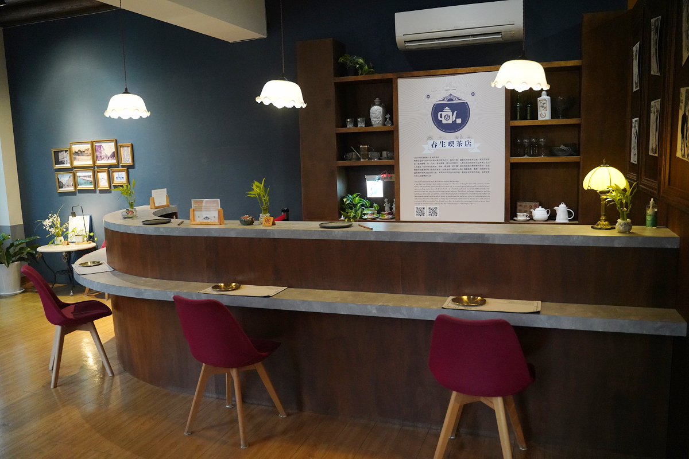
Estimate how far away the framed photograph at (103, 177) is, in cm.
638.5
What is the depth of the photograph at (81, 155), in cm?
672.6
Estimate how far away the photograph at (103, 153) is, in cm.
631.7
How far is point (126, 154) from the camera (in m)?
6.21
